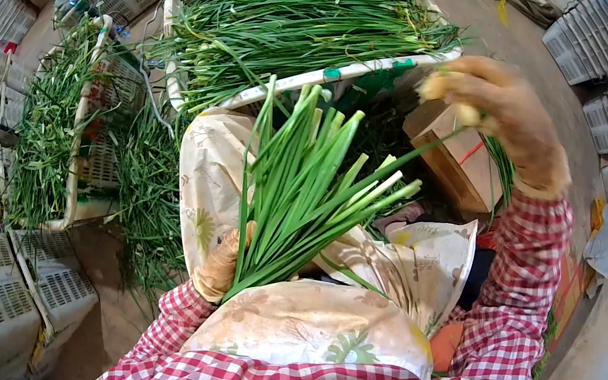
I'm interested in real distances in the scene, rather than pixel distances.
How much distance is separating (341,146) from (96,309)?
123.5 cm

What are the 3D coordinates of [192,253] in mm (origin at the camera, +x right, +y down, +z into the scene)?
(-189, 106, 381)

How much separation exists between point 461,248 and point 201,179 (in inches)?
19.67

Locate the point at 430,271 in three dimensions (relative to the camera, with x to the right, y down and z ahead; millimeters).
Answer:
(238, 148, 404)

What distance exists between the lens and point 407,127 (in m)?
0.656

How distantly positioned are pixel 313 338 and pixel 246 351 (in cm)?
6.2

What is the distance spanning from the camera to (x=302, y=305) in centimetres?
23.8

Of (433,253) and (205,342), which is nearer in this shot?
(205,342)

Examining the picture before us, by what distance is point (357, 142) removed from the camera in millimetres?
744

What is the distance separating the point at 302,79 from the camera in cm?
42.9

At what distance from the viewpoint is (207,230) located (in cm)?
37.9

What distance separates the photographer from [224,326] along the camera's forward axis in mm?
211

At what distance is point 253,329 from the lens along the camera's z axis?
0.198 metres

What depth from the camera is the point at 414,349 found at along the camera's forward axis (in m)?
0.200

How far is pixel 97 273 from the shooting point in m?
0.754

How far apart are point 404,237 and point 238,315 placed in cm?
52.6

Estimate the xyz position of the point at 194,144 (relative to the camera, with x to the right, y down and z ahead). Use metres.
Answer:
(-0.163, -0.070, 0.343)

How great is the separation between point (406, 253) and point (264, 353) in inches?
15.29

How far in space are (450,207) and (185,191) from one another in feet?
2.767
